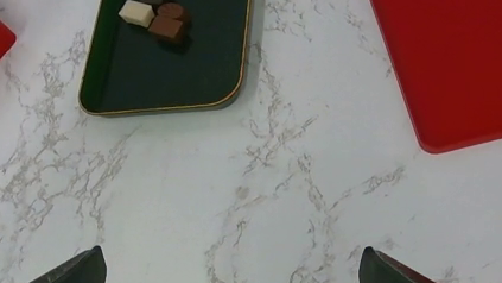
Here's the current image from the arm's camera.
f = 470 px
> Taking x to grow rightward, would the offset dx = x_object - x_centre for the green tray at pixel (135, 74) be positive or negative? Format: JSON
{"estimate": "negative"}
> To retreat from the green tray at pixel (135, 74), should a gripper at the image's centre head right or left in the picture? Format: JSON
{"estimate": "right"}
